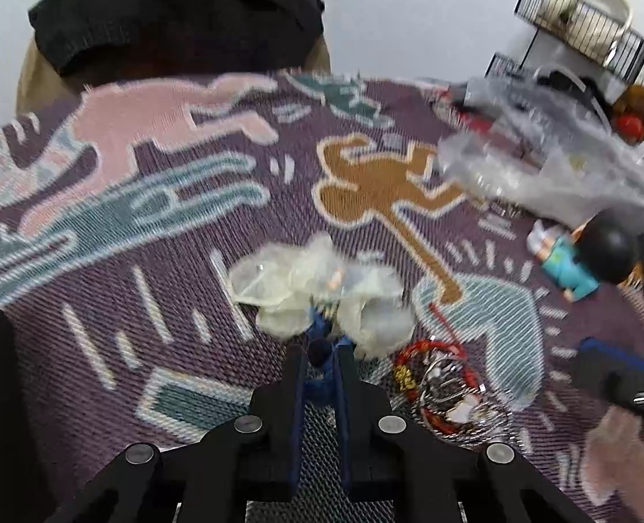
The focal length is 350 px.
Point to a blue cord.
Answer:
[318,370]

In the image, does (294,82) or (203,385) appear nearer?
(203,385)

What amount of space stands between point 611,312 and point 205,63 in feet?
1.97

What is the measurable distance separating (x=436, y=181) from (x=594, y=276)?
0.17 metres

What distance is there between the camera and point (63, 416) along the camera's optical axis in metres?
0.12

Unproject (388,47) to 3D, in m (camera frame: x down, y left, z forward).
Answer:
(-0.660, -0.207, 0.934)

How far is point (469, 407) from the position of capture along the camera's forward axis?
0.558 ft

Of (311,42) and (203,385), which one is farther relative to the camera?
(311,42)

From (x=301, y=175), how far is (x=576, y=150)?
1.025ft

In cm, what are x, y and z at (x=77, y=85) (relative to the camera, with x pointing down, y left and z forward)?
(-24.0, 33.0, 34.8)

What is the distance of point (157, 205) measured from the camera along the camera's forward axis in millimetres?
222

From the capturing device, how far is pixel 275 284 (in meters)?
0.18

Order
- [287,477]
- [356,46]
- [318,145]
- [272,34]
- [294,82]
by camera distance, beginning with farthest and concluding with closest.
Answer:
[356,46] → [272,34] → [294,82] → [318,145] → [287,477]

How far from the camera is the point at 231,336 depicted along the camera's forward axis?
17.7 centimetres

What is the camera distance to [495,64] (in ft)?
1.86

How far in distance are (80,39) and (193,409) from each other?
17.87 inches

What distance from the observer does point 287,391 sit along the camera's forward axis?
0.306ft

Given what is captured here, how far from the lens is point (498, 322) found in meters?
0.22
